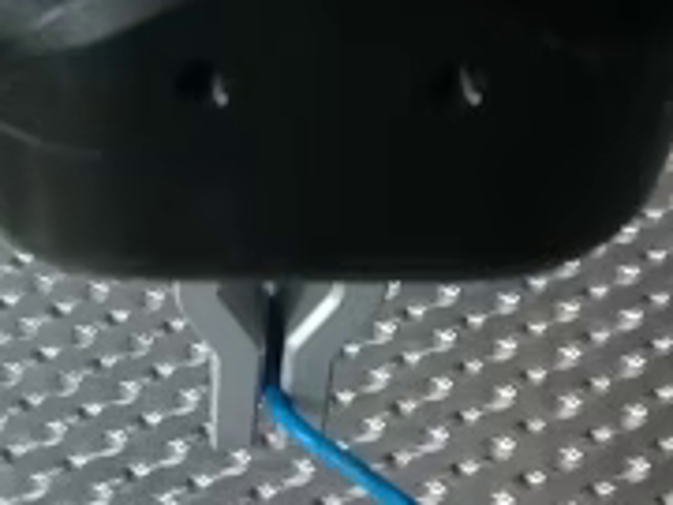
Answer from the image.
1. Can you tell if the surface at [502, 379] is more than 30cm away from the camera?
yes
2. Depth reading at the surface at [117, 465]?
It's roughly 34.8cm from the lens.
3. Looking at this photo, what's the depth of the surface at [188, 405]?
That's 36.6cm.
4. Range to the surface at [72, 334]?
Somewhere near 38.2cm.
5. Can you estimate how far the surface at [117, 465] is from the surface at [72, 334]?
About 5.6cm.
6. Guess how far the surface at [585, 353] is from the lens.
It's about 39.3cm away.
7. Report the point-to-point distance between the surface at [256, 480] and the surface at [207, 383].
Approximately 4.1cm.
